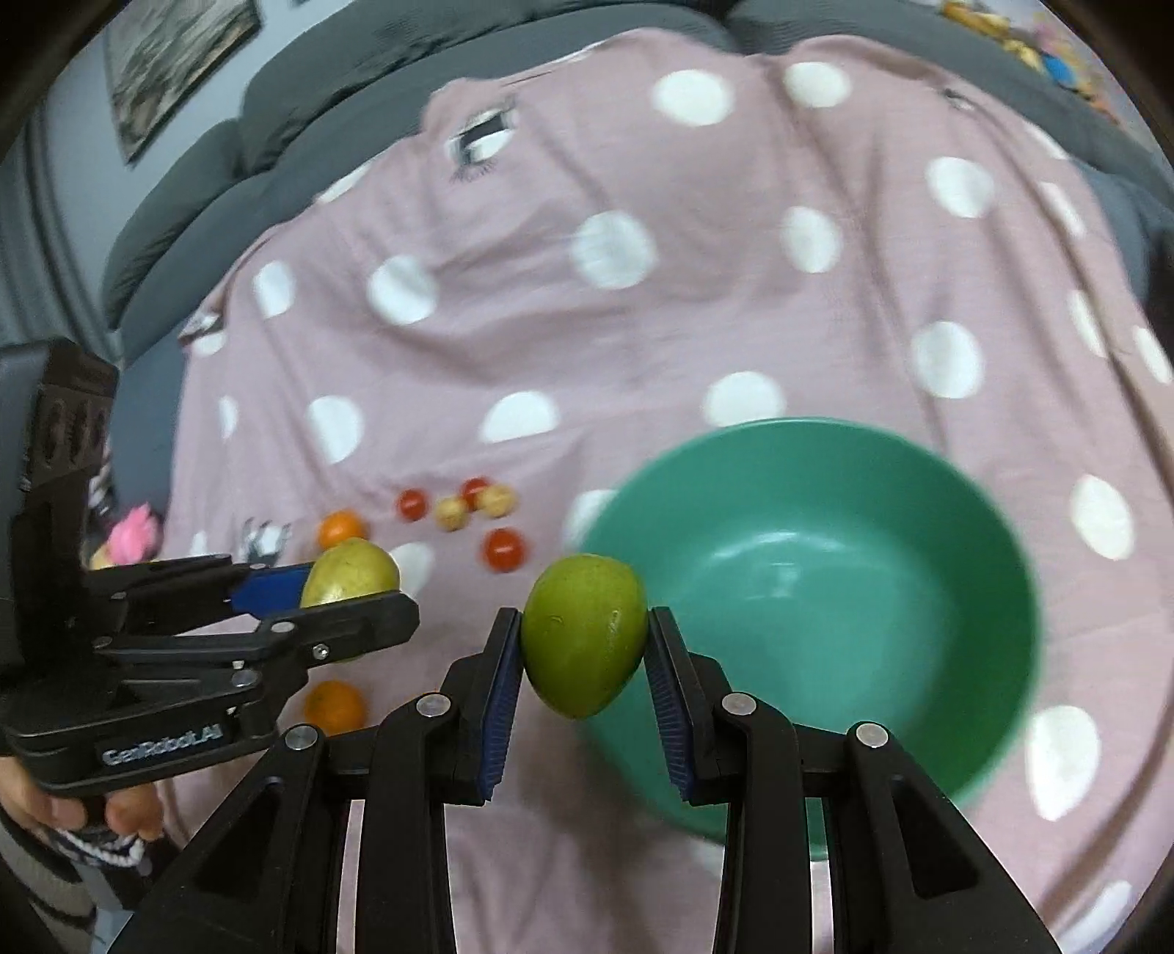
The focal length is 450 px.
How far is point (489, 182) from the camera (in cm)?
32.6
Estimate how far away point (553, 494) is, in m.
0.331
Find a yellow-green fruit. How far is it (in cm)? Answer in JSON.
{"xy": [356, 568], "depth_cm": 13.5}
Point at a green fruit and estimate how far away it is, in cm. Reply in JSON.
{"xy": [585, 621], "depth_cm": 10.1}
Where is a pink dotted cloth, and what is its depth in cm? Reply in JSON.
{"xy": [646, 240], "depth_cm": 34.4}
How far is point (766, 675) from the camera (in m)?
0.203
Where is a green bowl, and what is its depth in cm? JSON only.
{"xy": [845, 574], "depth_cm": 22.4}
